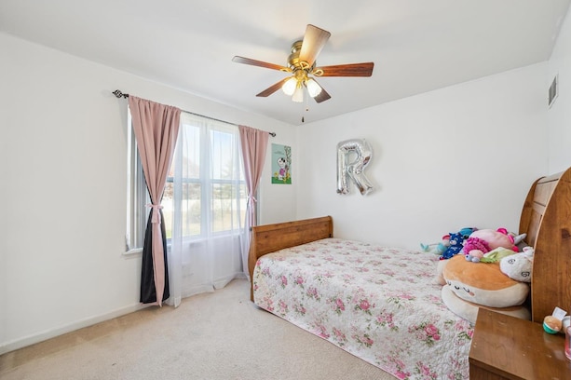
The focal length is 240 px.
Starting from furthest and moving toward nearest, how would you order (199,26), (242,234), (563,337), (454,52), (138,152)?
(242,234) → (138,152) → (454,52) → (199,26) → (563,337)

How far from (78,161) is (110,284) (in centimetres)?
113

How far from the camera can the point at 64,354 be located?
1698mm

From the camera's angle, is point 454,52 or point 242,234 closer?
point 454,52

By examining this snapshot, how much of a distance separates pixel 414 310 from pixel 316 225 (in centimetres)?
186

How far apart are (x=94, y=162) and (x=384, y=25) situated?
2553mm

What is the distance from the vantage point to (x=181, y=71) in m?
2.24

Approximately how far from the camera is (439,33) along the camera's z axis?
5.60 feet

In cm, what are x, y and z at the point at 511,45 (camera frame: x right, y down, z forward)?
(174, -111, 186)

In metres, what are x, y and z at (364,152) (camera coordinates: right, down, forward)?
(1.02, -0.49, 3.10)

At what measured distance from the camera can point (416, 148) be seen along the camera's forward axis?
279cm

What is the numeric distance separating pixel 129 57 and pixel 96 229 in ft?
5.00

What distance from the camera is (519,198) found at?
221 centimetres

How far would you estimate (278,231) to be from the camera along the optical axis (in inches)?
106

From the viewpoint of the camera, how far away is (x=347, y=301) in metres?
1.76

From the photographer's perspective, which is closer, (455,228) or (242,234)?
(455,228)

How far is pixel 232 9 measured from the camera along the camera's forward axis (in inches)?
58.0

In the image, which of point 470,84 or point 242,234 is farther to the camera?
point 242,234

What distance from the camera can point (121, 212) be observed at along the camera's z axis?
2249 millimetres

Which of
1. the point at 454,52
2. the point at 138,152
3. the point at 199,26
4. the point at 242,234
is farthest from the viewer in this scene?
the point at 242,234

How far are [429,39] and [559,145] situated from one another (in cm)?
125

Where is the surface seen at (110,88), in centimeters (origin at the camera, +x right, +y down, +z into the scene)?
(-161, -93, 219)

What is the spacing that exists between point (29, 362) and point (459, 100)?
13.9 ft
